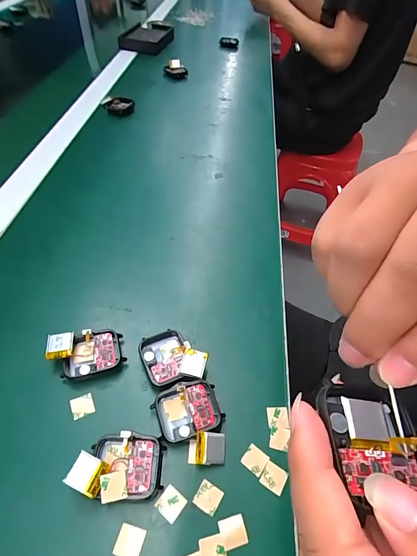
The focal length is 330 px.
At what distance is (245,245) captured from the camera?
365 millimetres

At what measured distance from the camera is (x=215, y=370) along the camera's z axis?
0.271 m

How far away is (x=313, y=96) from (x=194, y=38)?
1.254 feet

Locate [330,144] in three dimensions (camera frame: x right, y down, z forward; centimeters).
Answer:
(42.6, -46.6, 115.4)

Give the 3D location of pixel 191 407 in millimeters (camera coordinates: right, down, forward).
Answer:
(-12, 95, 240)

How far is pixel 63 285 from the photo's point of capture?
0.322 meters

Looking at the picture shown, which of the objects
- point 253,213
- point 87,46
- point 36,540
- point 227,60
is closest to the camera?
point 36,540

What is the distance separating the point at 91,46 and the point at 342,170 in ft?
4.357

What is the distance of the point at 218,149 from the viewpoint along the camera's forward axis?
19.08 inches

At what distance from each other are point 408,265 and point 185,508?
7.69 inches

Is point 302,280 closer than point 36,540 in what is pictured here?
No

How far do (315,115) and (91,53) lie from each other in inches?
47.05

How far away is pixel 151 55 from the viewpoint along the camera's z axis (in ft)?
2.436

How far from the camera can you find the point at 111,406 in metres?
0.244

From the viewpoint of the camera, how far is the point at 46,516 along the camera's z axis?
202mm

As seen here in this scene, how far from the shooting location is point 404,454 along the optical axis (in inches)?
4.81

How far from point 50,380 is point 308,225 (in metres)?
1.399

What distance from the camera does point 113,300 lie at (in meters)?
0.308

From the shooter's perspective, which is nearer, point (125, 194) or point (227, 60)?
point (125, 194)

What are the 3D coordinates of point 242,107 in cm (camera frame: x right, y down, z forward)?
(6.0, -30.2, 58.5)

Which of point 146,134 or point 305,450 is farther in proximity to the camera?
point 146,134

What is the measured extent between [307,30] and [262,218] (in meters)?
0.749

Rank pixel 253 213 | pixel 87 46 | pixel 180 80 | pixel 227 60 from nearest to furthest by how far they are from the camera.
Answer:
pixel 253 213
pixel 180 80
pixel 227 60
pixel 87 46
